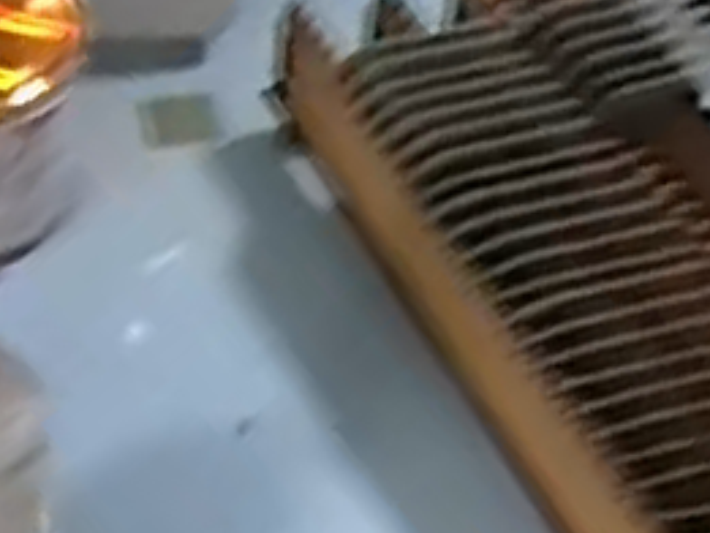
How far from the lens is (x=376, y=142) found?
0.886 metres

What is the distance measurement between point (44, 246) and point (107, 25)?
0.186m

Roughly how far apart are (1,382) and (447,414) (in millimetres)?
296

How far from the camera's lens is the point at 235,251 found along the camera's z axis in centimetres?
95.1

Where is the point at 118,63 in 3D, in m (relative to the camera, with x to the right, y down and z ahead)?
(-0.138, -0.118, 1.024)

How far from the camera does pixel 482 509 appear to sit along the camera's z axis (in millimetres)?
817

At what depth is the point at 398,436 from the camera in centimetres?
84.7

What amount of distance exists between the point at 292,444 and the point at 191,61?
30.2 cm

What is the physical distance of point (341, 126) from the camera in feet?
2.940

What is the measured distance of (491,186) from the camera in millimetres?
873

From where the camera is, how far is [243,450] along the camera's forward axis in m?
0.829

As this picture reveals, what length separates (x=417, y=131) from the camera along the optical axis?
2.891 feet

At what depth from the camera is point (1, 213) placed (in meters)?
0.904

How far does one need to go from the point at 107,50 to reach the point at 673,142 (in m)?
0.341

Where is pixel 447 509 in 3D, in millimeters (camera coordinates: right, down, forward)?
(41, 110, 816)

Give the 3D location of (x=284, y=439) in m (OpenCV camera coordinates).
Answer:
(-0.034, 0.082, 0.841)
